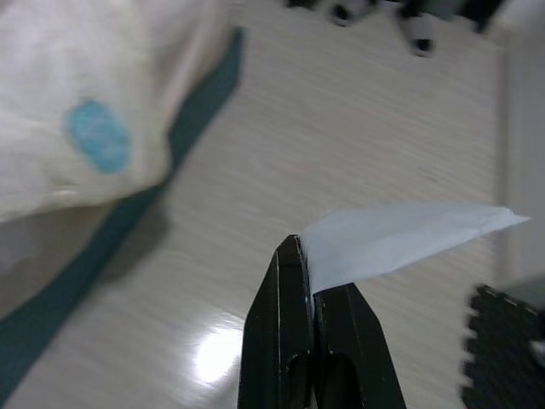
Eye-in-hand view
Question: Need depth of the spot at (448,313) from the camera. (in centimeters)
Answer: 84.5

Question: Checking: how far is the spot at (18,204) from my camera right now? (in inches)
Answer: 14.8

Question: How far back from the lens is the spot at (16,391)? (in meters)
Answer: 0.662

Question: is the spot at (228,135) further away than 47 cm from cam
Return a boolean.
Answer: true

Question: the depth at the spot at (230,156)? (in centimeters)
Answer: 94.4

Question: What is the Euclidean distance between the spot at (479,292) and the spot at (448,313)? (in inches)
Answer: 4.4

